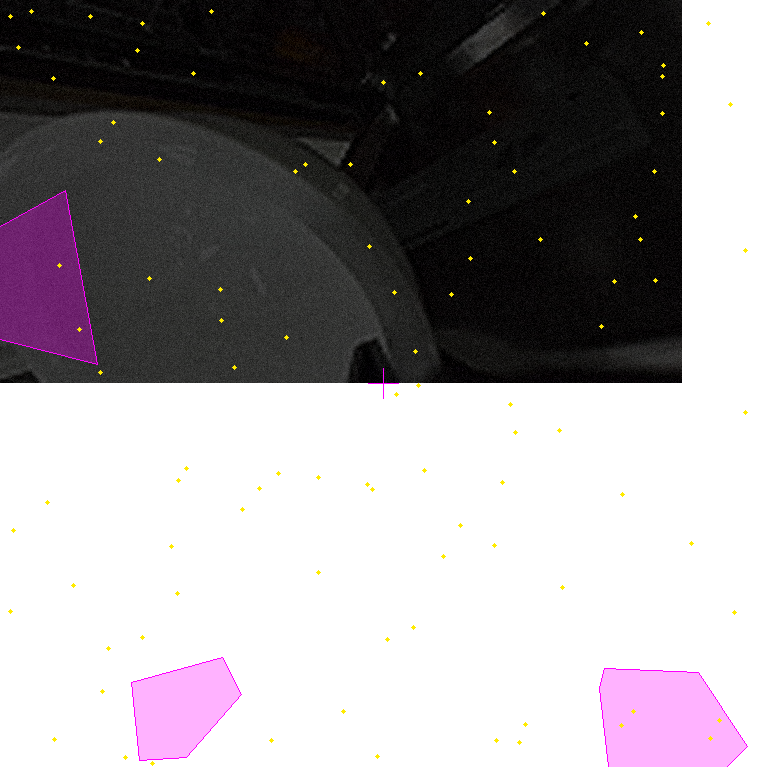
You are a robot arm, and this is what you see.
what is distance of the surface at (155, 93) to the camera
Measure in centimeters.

It's 42.1cm away.

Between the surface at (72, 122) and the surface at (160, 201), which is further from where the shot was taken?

Looks like the surface at (160, 201).

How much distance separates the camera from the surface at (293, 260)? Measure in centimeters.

I'd estimate 14.9cm.

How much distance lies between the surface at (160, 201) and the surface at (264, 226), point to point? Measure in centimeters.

Around 4.2cm.

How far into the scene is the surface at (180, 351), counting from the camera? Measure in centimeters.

That's 17.2cm.

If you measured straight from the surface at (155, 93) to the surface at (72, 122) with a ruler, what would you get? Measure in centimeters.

About 34.3cm.

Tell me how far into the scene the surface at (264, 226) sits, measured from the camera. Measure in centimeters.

Somewhere near 14.8cm.

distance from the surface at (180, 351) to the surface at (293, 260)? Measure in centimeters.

That's roughly 7.5cm.

